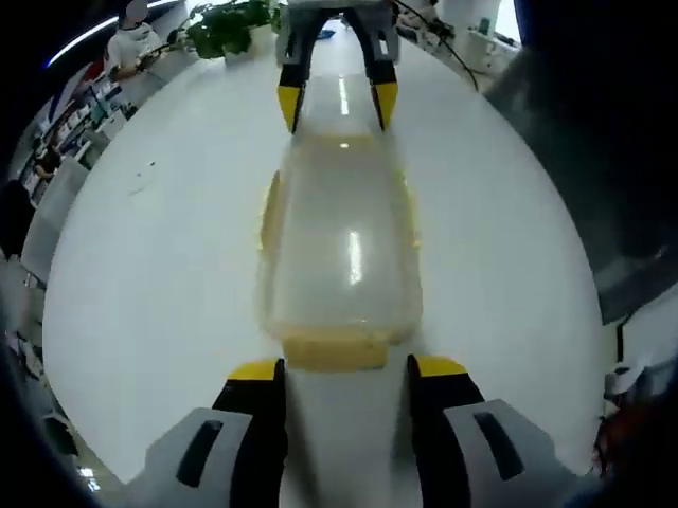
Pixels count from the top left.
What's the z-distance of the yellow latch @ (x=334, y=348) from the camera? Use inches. 5.1 in
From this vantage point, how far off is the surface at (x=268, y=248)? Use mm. 162 mm
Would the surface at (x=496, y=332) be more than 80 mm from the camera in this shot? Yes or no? yes
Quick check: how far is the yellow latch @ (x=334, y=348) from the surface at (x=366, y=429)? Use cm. 5.8 cm
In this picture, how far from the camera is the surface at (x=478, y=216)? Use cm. 17.0 cm
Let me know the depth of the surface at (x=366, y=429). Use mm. 108 mm
